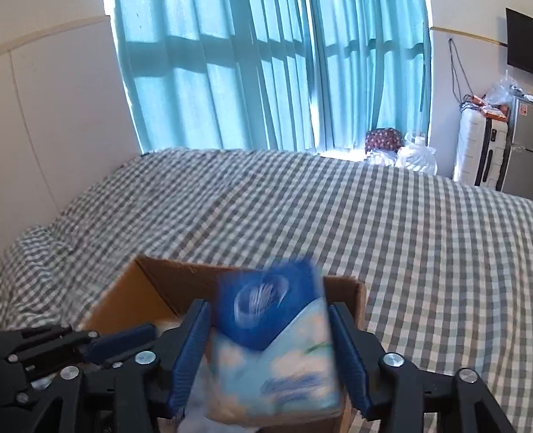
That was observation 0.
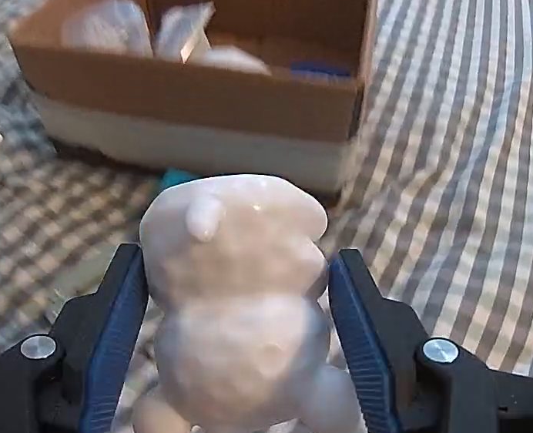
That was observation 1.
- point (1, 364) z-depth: 0.069 meters
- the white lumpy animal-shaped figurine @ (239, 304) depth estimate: 0.103 meters
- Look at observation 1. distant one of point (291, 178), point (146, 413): point (291, 178)
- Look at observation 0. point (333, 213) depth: 0.388 meters
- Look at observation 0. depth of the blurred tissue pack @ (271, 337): 0.092 meters
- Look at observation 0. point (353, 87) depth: 1.868 meters
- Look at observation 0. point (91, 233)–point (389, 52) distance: 2.123 meters
